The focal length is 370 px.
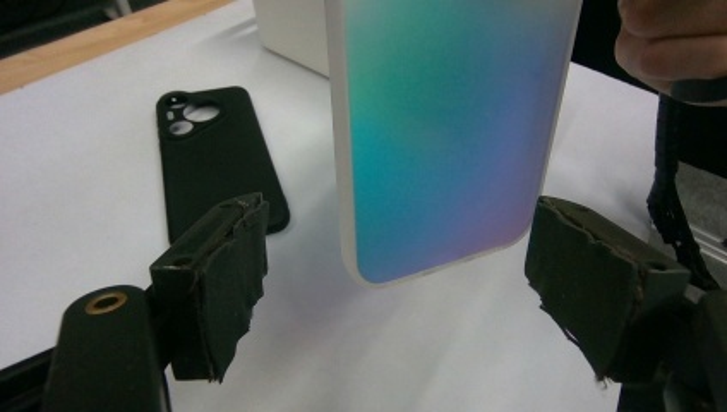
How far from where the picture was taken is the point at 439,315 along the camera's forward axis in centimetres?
22.5

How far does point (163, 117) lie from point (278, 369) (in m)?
0.221

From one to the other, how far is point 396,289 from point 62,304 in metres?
0.193

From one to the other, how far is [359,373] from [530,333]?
0.349ft

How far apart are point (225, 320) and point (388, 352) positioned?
151 mm

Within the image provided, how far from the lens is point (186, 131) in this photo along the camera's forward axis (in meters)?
0.295

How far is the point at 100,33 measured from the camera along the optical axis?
42.7cm

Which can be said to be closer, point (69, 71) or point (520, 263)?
point (520, 263)

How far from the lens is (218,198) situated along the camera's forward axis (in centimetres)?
25.4

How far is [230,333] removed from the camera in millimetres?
78

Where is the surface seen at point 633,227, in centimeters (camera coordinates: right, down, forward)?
(20.8, 1.6, 28.4)

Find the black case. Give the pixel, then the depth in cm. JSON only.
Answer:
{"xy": [210, 162], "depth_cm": 27.4}

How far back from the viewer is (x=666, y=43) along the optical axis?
0.147 meters

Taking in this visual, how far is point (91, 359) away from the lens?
0.051 m

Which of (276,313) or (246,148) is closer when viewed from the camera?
(276,313)

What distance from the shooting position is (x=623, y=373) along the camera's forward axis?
6.8 centimetres

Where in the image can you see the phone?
(446, 136)

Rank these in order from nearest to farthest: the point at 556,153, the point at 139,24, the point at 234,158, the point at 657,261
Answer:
1. the point at 657,261
2. the point at 234,158
3. the point at 556,153
4. the point at 139,24

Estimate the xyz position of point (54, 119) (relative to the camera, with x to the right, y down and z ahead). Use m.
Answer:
(-0.253, -0.071, 0.302)
